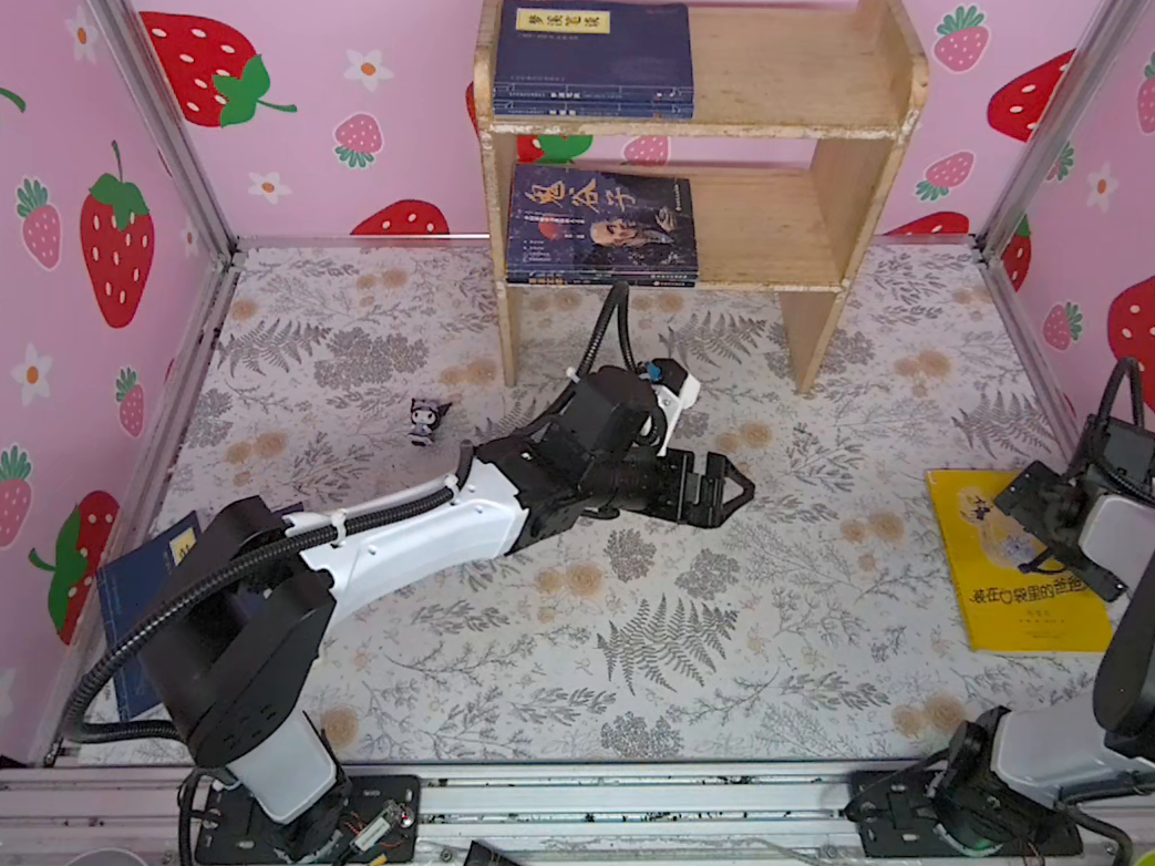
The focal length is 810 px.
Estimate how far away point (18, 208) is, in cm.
81.8
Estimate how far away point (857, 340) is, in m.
1.125
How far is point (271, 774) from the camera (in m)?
0.578
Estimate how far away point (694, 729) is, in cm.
81.0
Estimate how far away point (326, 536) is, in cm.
49.0
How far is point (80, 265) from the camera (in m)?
0.923
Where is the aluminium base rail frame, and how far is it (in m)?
(758, 845), 0.745 m
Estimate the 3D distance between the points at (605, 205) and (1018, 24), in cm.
58.2
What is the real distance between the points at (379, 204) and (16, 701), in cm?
74.7
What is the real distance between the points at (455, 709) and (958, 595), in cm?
55.4
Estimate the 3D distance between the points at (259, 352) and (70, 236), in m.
0.281
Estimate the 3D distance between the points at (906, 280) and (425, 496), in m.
0.897
